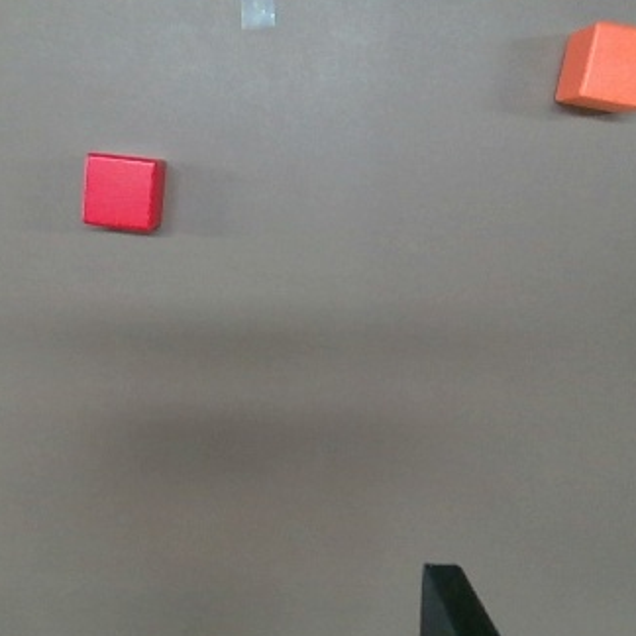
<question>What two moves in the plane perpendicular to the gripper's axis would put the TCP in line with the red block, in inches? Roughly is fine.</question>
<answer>3 to the left; 4 up</answer>
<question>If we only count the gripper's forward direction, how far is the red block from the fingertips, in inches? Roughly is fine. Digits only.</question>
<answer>14</answer>
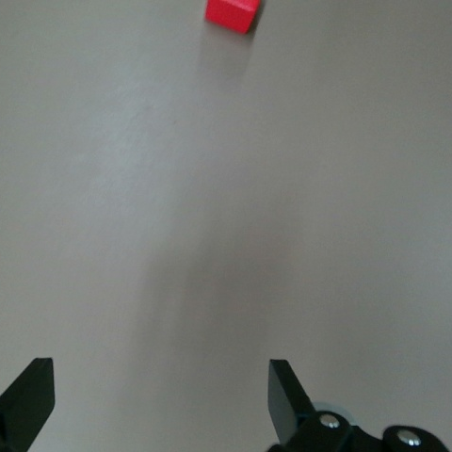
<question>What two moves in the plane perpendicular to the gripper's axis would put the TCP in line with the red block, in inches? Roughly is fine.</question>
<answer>2 to the right; 10 up</answer>
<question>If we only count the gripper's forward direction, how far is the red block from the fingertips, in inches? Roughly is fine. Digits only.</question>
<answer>9</answer>
